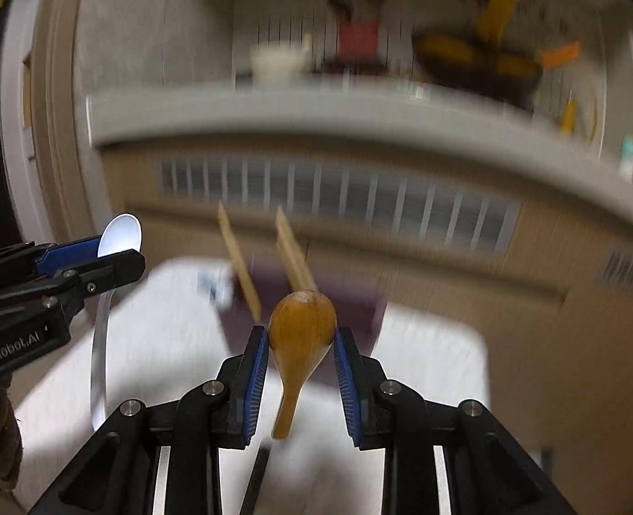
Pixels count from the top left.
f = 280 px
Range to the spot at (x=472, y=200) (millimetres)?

About 308 millimetres

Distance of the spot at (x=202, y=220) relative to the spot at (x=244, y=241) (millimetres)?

About 93 millimetres

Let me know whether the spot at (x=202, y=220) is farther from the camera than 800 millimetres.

Nope

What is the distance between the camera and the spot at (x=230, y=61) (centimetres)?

About 79.4 centimetres

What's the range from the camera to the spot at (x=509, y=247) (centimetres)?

About 31.6 centimetres

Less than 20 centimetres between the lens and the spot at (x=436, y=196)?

Nope

